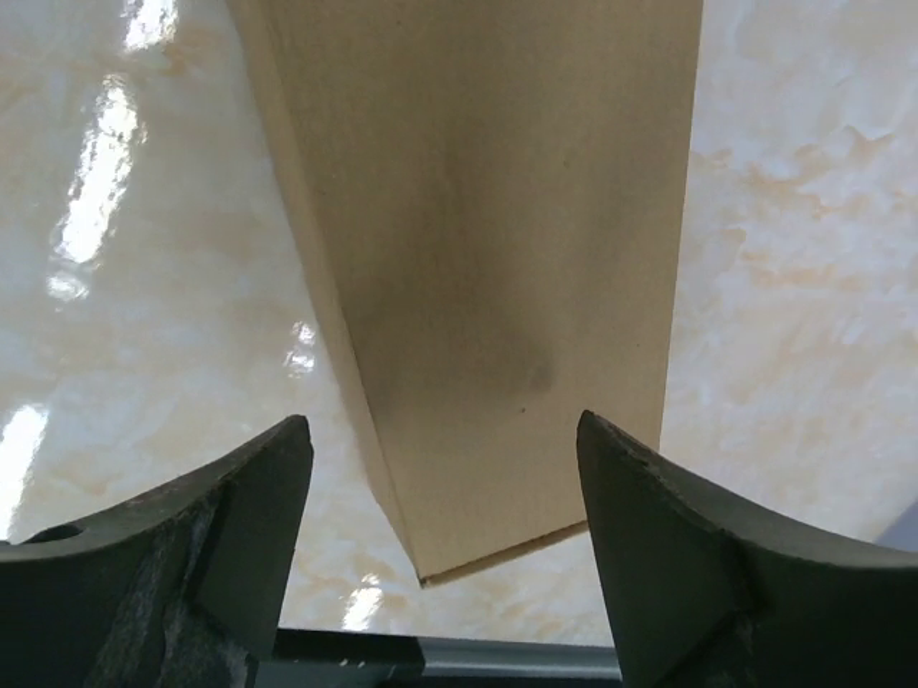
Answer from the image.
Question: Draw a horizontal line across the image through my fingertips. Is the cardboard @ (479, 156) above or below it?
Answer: above

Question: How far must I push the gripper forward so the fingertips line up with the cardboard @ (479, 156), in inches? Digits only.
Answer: 1.2

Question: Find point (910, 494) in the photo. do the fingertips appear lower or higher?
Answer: higher

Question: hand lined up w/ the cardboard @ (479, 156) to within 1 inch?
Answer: no

